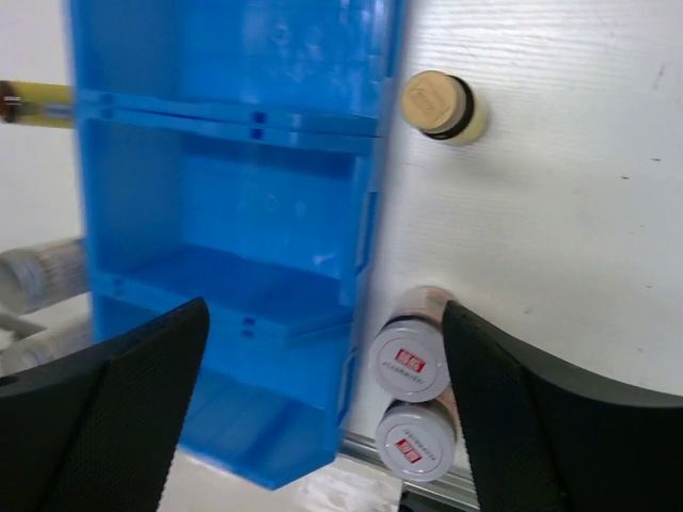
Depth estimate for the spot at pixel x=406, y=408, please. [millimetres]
322
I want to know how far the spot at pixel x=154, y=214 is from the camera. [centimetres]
42.0
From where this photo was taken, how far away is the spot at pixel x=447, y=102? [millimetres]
198
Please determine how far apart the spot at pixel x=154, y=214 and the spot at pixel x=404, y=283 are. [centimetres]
25.9
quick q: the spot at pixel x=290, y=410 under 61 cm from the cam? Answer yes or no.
yes
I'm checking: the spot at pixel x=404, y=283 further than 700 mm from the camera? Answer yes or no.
no
